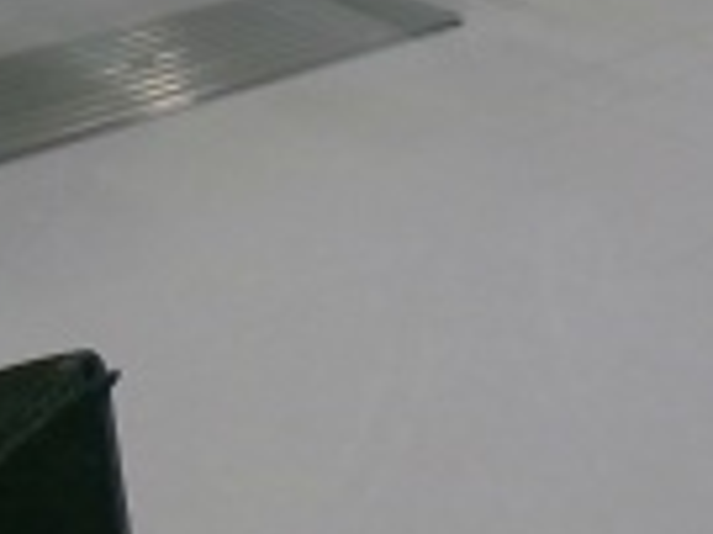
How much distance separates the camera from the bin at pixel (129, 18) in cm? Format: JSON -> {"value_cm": 40.8}
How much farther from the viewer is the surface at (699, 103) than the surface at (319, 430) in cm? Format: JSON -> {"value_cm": 13.9}
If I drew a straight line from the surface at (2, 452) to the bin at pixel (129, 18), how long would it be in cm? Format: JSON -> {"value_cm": 34.7}
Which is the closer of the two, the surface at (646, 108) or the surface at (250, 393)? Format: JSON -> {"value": "surface at (250, 393)"}
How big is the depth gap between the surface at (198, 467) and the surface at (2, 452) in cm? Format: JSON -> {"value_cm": 17.7}
